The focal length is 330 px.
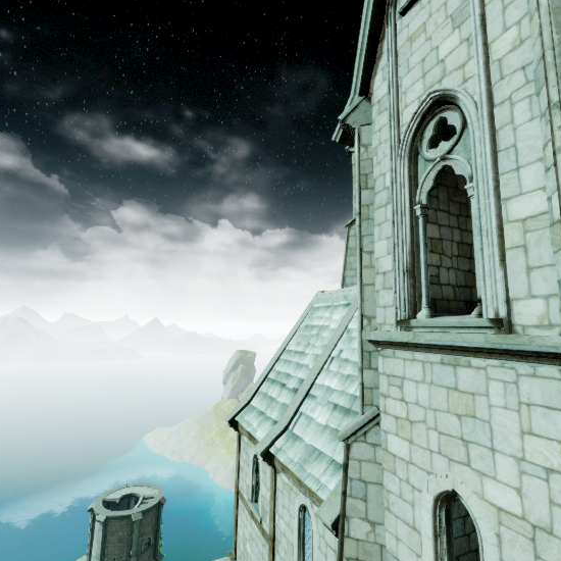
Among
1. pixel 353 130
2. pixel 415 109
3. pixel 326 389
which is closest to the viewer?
pixel 415 109

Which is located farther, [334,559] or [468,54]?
[334,559]

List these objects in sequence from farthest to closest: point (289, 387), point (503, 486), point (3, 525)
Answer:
point (3, 525), point (289, 387), point (503, 486)

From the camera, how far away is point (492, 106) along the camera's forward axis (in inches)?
187

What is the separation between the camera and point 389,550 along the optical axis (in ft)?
20.0

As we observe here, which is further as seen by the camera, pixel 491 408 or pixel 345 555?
pixel 345 555

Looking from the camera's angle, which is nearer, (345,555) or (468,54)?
(468,54)

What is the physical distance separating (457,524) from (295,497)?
15.2ft

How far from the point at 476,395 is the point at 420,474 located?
188 cm

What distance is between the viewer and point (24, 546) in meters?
60.4

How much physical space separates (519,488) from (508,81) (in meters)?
5.54

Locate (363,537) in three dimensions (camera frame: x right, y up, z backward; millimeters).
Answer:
(1604, -4924, -6303)

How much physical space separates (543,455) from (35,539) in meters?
89.4

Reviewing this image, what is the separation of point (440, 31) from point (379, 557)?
980 cm

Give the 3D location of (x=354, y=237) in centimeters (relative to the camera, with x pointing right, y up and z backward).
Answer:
(383, 224, -1673)

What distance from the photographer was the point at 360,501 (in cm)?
642

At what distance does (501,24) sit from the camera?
15.5 ft

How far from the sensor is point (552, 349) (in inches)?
147

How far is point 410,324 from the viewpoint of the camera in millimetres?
5864

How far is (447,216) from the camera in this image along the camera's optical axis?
785 centimetres

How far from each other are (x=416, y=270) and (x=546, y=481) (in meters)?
3.47

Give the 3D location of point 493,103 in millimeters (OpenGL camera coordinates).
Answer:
(3181, 2645, -4779)

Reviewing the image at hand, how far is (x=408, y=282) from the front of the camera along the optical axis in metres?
6.10
